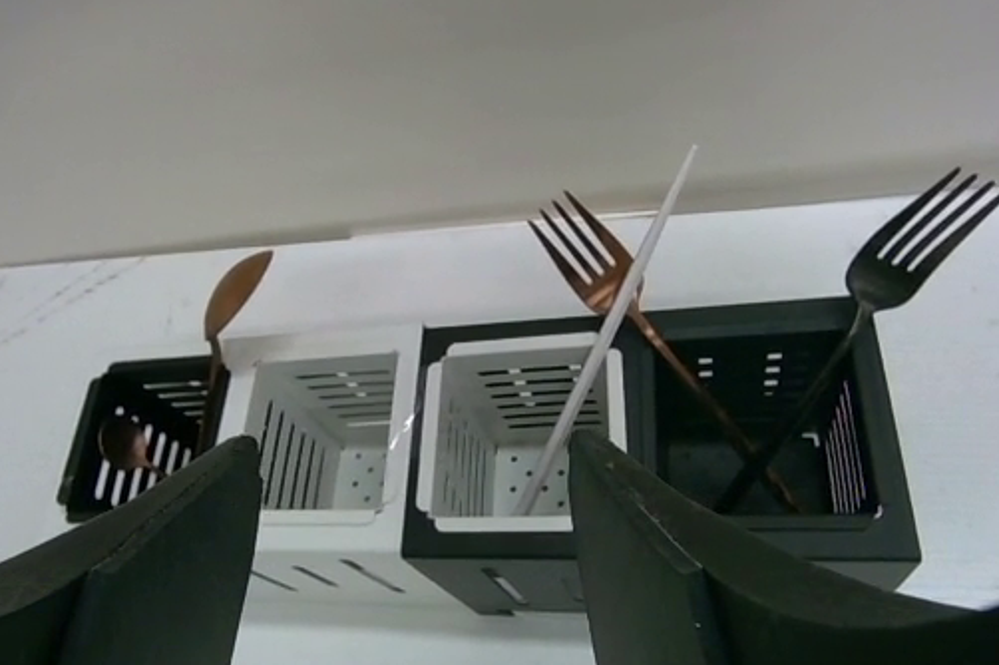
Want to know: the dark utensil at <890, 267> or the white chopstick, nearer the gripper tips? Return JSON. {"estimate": "white chopstick"}
